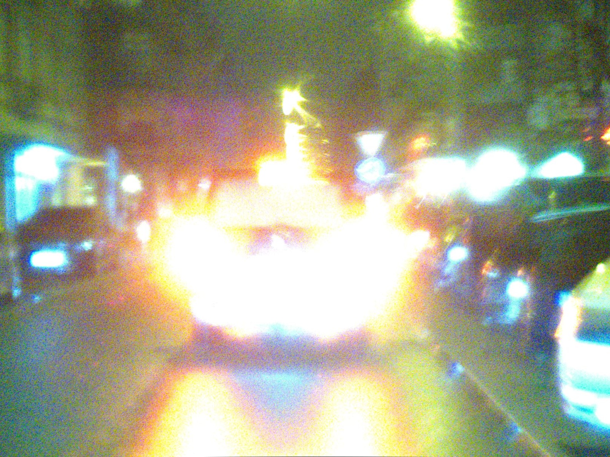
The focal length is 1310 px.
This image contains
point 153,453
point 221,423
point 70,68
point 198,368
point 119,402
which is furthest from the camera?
point 70,68

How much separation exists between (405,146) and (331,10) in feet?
14.4

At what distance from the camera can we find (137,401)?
1038 cm

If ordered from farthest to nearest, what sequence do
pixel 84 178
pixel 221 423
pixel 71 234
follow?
pixel 84 178
pixel 71 234
pixel 221 423

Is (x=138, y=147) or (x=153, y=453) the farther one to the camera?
(x=138, y=147)

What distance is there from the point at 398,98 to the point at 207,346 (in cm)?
2514

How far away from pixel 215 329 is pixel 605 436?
629cm

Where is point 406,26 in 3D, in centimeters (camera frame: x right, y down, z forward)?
(290, -571, 3711)

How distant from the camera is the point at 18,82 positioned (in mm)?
36999

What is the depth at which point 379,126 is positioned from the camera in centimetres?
3751

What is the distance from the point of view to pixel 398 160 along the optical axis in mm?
37557

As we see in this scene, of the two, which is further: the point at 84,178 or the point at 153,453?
the point at 84,178

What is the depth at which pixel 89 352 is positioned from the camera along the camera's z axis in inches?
528

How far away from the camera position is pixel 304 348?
1300cm

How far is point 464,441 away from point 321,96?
29356 millimetres

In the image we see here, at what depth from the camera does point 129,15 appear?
2793 inches

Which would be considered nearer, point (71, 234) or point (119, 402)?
point (119, 402)

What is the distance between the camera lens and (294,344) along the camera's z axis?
512 inches

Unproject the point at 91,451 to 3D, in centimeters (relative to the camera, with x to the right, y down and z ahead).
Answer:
(-134, 139, 821)

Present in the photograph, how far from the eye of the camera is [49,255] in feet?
87.8

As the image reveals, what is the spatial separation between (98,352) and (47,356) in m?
0.53

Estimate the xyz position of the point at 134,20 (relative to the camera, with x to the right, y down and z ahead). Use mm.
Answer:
(-9273, -11243, 71078)

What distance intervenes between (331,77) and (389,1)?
2690 millimetres
